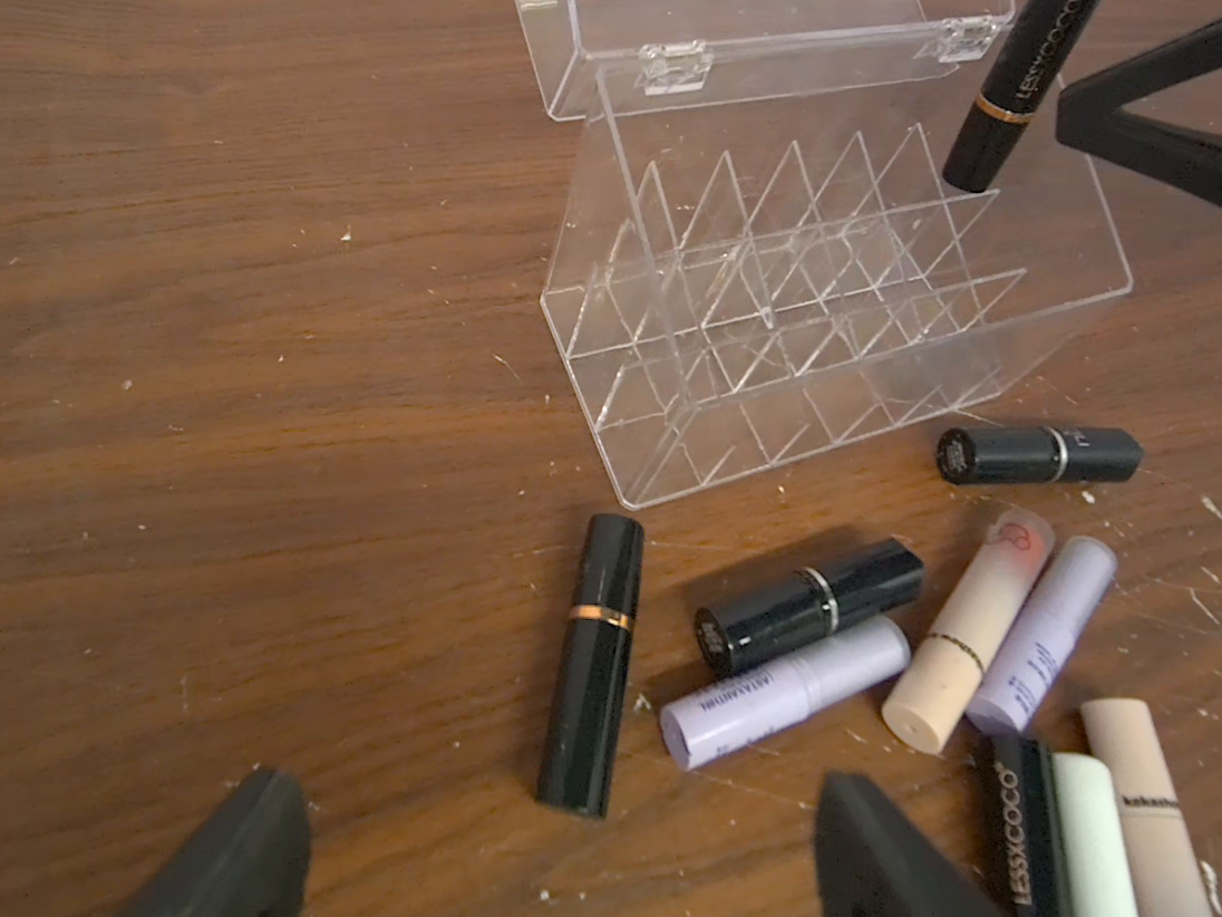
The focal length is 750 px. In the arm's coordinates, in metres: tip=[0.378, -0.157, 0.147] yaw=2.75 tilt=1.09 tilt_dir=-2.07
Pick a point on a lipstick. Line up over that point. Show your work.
Lipstick: pixel (604, 597)
Spot straight below the gripper: (458, 856)
Gap right in the image: about 0.038 m
Gap up in the image: about 0.060 m
Image right, in the arm's axes = (cos(yaw), sin(yaw)) = (cos(2.75), sin(2.75)) = (-0.924, 0.382)
Image up, in the arm's axes = (-sin(yaw), cos(yaw)) = (-0.382, -0.924)
Move = gap right * image right + gap up * image up = 0.038 * (-0.924, 0.382) + 0.060 * (-0.382, -0.924) = (-0.058, -0.041) m
Goal = tip + move = (0.378, -0.157) + (-0.058, -0.041) = (0.320, -0.198) m
Distance to move = sqrt((-0.058)^2 + (-0.041)^2) = 0.071 m
Lined up before moving (within 0.02 m)? 0.071 >= 0.02, so no
